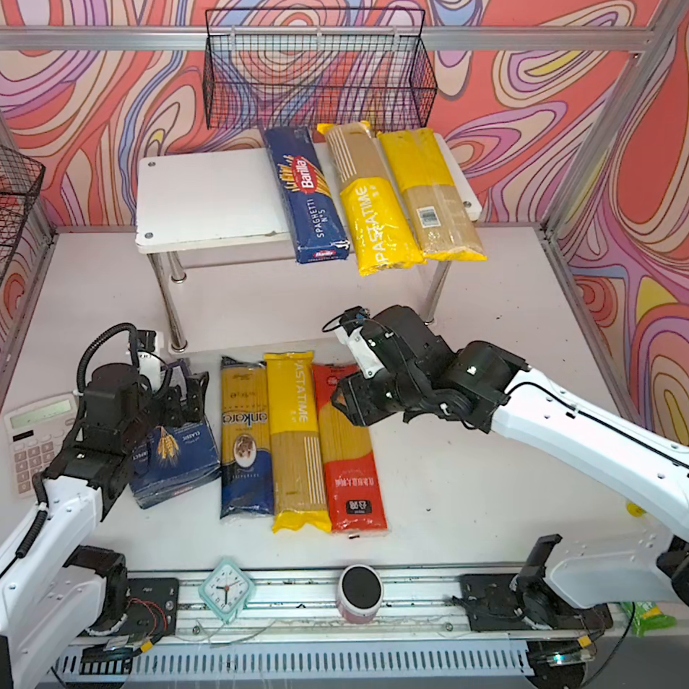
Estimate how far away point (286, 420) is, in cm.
90.7
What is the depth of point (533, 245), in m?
1.227
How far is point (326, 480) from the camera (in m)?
0.852
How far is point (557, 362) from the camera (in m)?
1.018
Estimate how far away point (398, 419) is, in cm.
93.7
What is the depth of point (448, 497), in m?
0.864
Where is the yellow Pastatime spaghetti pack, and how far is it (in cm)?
(300, 502), 82.0 cm
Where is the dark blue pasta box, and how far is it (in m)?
(167, 461), 0.819 m
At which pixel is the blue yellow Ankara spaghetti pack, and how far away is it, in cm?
(247, 458), 86.7 cm
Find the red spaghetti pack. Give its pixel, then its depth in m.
(354, 498), 0.822 m
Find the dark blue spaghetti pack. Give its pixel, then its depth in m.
(318, 224), 0.699 m
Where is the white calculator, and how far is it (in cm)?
(35, 431), 89.4 cm
